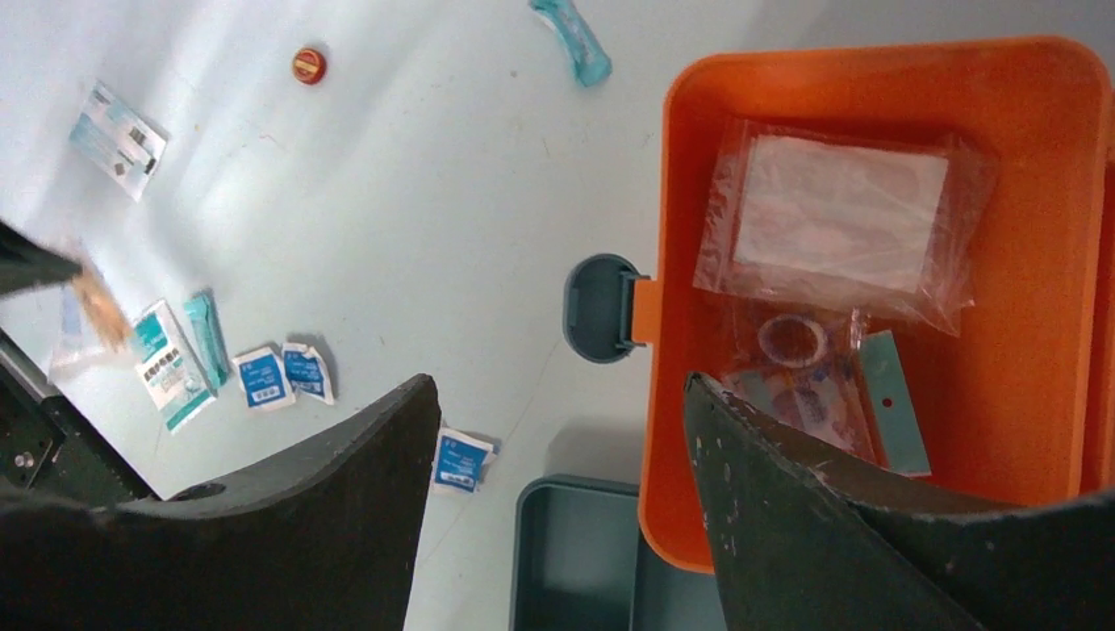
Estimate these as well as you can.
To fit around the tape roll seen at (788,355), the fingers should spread 3.6 centimeters.
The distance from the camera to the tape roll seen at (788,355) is 32.0 centimeters.
